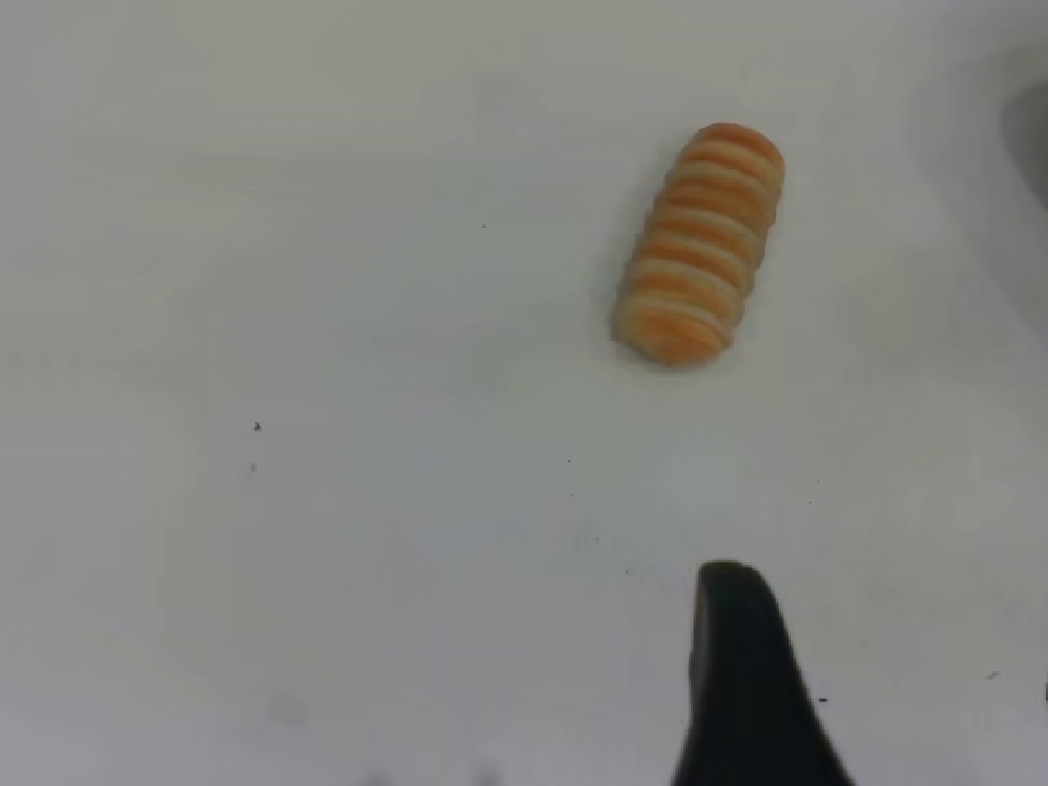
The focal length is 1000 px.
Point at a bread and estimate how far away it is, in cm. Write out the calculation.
Position in the image: (700, 266)
Edge pixels: (643, 224), (759, 266)
Size in pixels = √((759 − 643)² + (266 − 224)²) = 123 px
True size ≈ 6.4 cm
Depth = focal length × true size / size in pixels = 1000 × 6.4 / 123 = 52.0 cm
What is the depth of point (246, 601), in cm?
45.9
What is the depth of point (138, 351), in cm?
49.7
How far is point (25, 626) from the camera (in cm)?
44.4
